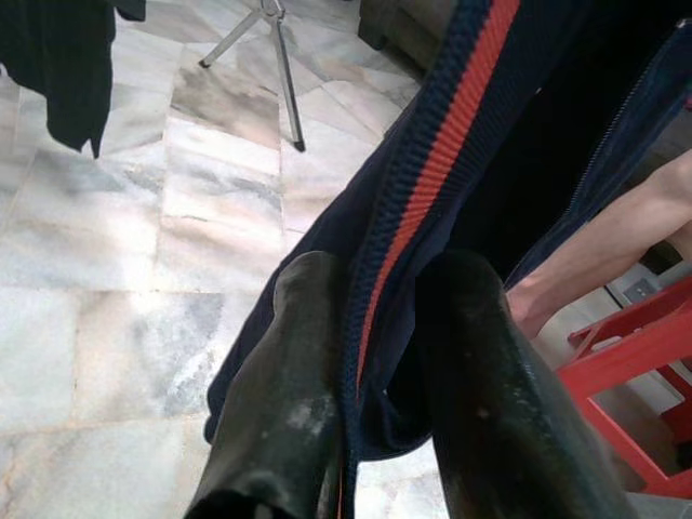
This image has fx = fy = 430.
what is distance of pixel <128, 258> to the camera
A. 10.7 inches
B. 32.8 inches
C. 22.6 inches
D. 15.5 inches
B
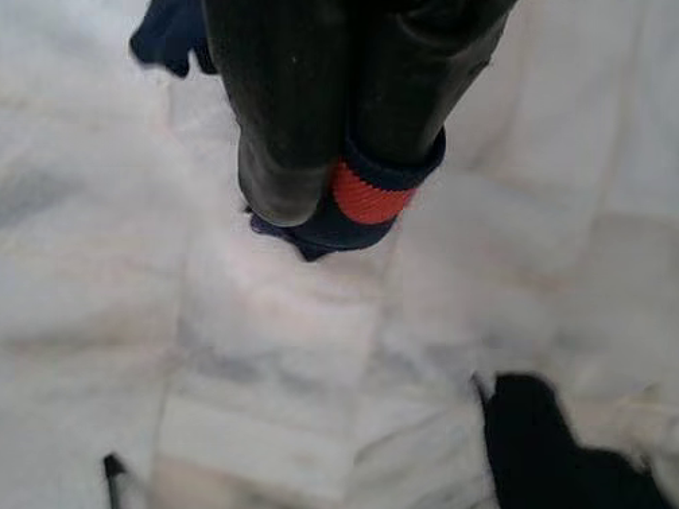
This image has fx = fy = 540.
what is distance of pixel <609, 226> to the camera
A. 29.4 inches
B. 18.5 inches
A
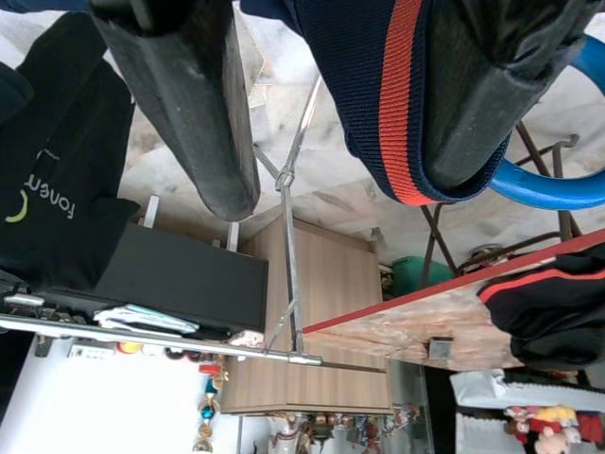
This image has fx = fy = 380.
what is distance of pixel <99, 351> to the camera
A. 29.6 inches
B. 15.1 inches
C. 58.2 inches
C
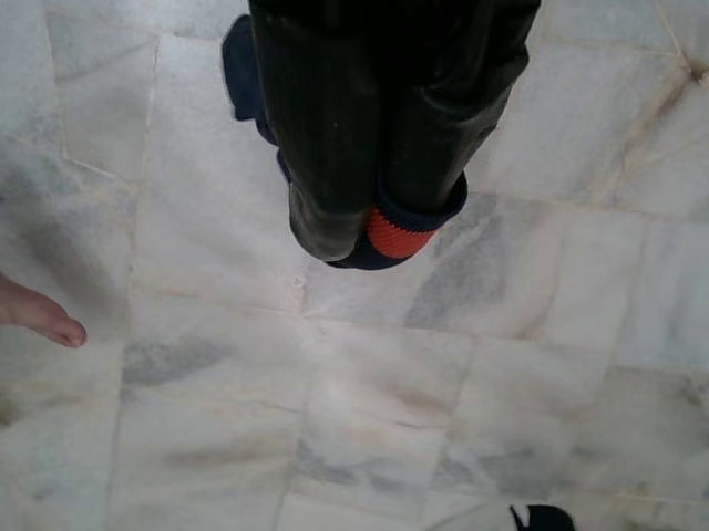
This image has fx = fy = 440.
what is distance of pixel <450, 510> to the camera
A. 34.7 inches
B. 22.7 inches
A
